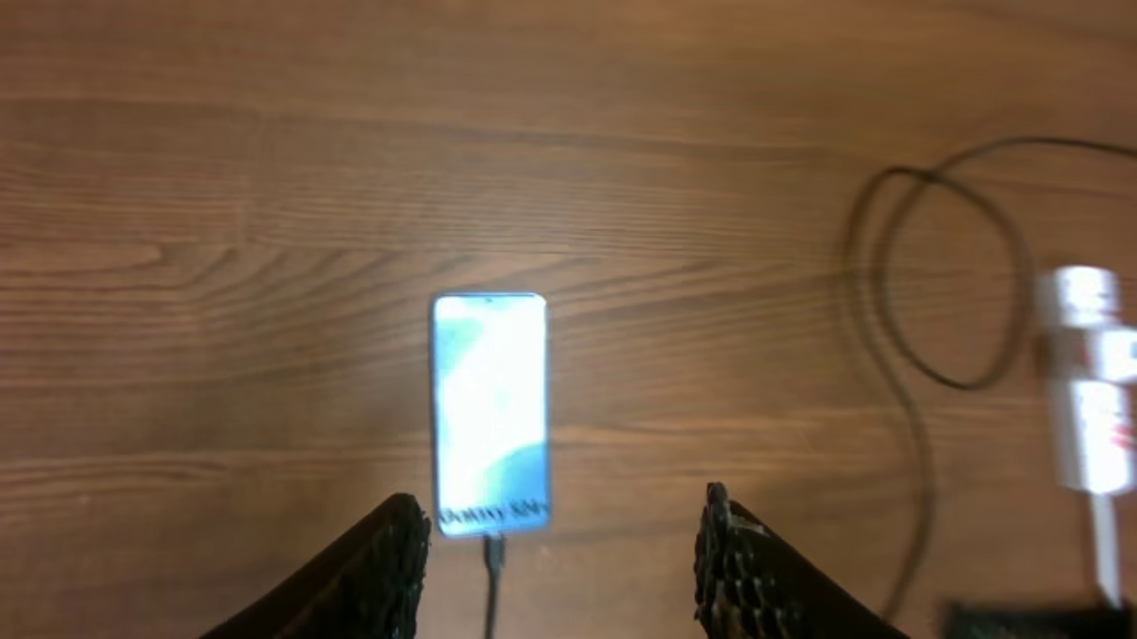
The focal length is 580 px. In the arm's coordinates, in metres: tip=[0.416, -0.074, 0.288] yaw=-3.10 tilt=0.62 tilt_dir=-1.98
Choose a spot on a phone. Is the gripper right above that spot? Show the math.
Phone: at (487, 325)
Spot straight below the gripper: (432, 409)
Offset right in the picture ≈ 0.033 m
Offset up in the picture ≈ 0.056 m
Picture right, in the arm's axes = (cos(yaw), sin(yaw)) = (cos(-3.10), sin(-3.10)) = (-0.999, -0.042)
Picture up, in the arm's axes = (-sin(yaw), cos(yaw)) = (0.042, -0.999)
Move = offset right × picture right + offset up × picture up = 0.033 × (-0.999, -0.042) + 0.056 × (0.042, -0.999) = (-0.031, -0.057) m
Goal = tip + move = (0.416, -0.074) + (-0.031, -0.057) = (0.385, -0.131) m
Length of the move = √((-0.031)² + (-0.057)²) = 0.065 m
Lined up (within 0.02 m)? 0.065 ≥ 0.02, so no
